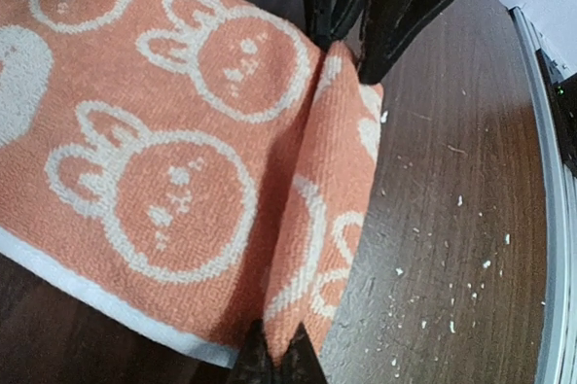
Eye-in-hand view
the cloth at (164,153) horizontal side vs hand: left
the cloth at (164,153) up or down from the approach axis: up
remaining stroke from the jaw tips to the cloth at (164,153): 1.1 inches
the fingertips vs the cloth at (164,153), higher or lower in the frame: lower
